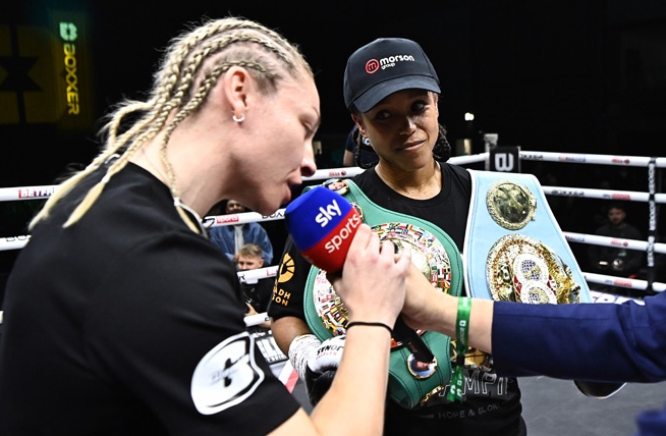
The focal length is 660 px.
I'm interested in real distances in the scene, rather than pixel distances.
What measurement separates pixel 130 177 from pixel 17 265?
6.5 inches

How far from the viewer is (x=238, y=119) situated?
0.88 metres

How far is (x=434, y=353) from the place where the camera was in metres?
1.22

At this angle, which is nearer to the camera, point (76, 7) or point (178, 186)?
point (178, 186)

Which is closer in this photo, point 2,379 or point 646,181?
point 2,379

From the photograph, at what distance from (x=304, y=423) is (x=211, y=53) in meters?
0.50

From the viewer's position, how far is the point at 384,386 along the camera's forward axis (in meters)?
0.81

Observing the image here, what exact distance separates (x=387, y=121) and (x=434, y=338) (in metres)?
0.47

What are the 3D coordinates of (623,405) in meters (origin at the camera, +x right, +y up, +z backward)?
(1.22, -0.79, -2.77)

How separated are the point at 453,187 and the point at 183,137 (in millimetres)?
732

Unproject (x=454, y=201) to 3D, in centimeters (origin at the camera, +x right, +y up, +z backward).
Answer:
(26, 4, -141)

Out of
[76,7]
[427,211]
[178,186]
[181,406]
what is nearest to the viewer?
[181,406]

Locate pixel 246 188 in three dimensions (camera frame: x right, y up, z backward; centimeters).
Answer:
(-12, 4, -94)

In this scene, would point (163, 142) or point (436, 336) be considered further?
point (436, 336)

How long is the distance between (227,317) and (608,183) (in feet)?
20.8

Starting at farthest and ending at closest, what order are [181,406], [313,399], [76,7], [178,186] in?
[76,7] > [313,399] > [178,186] > [181,406]

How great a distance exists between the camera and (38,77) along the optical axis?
18.4 feet

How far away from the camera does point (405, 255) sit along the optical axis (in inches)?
37.6

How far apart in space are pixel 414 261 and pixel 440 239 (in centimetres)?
8

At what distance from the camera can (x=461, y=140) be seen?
26.6 feet

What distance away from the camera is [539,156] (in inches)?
161

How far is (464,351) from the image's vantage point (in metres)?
1.16

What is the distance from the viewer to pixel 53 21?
561 centimetres
